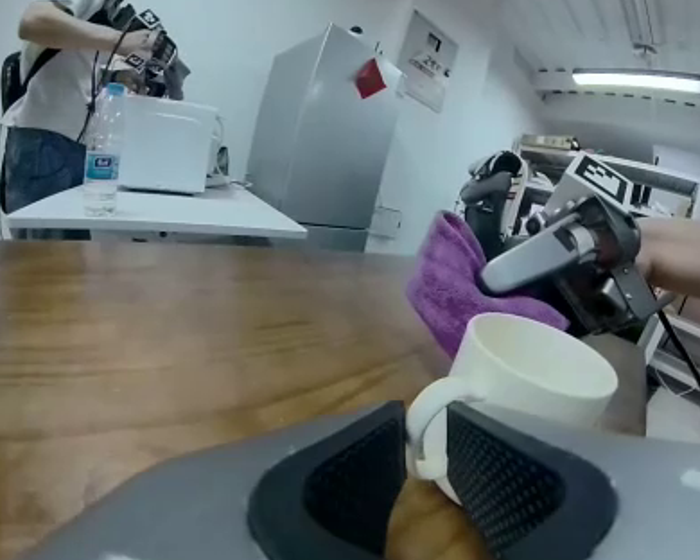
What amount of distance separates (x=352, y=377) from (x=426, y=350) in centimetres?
10.0

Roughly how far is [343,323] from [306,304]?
0.196 feet

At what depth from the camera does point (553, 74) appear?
2405mm

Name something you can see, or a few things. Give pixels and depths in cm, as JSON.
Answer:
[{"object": "cloth", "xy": [449, 284], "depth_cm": 17.8}]

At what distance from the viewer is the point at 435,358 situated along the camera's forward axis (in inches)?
10.87

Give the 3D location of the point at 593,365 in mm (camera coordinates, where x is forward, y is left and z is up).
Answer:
(100, -122, -47)

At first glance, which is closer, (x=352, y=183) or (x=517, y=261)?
(x=517, y=261)

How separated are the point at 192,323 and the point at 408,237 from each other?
2.124 meters

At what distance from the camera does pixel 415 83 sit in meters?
1.682

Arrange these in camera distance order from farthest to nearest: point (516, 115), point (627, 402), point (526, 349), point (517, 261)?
point (516, 115) > point (627, 402) > point (517, 261) > point (526, 349)

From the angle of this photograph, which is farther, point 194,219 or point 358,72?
point 358,72

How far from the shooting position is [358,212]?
1450mm

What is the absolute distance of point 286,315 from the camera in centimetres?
31.0

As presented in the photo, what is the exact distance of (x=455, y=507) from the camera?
0.124 meters

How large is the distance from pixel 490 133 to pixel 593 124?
1.863 m

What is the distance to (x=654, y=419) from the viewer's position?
1027mm

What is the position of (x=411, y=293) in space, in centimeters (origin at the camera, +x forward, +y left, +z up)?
(20.5, -4.7, -1.1)

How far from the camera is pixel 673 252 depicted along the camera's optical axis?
13.6cm
